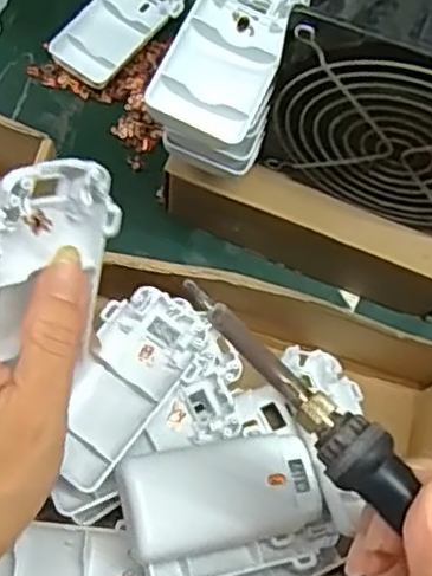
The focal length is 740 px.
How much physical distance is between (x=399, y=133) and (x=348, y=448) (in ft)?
0.497

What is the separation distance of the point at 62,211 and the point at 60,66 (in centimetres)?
22.2

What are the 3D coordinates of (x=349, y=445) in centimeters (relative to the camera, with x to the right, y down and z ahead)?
(4.0, 4.8, 23.3)

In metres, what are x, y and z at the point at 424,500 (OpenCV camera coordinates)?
(0.059, 0.061, 0.222)

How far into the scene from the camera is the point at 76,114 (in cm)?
45.2

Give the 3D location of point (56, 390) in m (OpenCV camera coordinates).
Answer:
(-0.056, 0.036, 0.255)

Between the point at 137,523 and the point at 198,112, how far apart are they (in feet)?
0.570

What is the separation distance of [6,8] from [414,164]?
294mm

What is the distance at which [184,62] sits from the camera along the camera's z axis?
31.6cm

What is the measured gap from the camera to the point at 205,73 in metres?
0.319

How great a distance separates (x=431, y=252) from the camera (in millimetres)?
385

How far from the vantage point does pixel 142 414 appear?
33.6 centimetres

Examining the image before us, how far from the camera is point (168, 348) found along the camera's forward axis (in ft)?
1.167

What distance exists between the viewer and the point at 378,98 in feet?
1.017

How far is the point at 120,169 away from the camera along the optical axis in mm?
436

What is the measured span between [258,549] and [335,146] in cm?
18.7

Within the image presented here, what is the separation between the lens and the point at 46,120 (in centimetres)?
44.7
